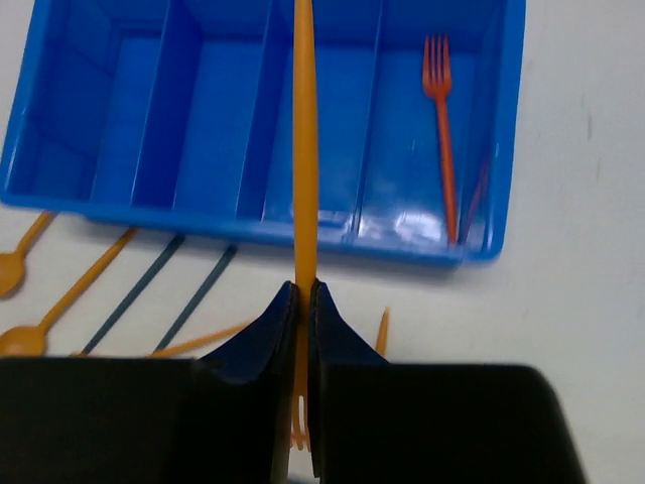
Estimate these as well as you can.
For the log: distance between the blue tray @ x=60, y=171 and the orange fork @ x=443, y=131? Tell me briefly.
My estimate is 12.3 inches.
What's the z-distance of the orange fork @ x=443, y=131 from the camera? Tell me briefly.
Its depth is about 12.4 inches.
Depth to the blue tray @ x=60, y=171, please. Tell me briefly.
It's about 12.6 inches away.
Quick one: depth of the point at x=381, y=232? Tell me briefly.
That's 12.6 inches.
